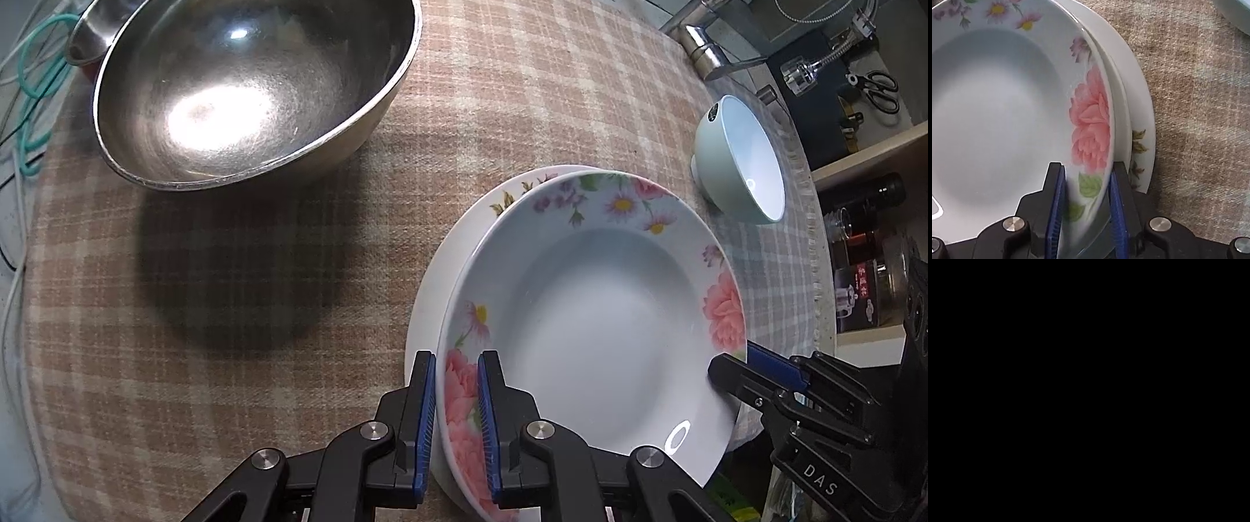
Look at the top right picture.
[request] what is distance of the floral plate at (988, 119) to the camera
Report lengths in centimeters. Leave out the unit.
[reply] 16.4
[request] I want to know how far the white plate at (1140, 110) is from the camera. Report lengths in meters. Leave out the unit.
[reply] 0.147
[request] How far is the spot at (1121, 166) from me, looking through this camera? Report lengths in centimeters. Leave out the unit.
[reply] 11.4
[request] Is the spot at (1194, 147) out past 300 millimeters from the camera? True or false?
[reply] false
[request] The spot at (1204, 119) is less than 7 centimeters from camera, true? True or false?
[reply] false
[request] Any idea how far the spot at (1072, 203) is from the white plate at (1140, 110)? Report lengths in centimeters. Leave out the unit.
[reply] 6.0
